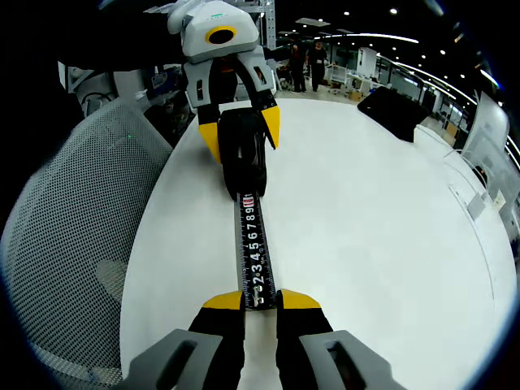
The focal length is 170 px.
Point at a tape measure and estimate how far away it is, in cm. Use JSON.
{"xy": [258, 288], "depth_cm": 11.6}
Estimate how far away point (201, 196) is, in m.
0.198
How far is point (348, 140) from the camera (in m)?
0.285
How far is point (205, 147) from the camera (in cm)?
27.6
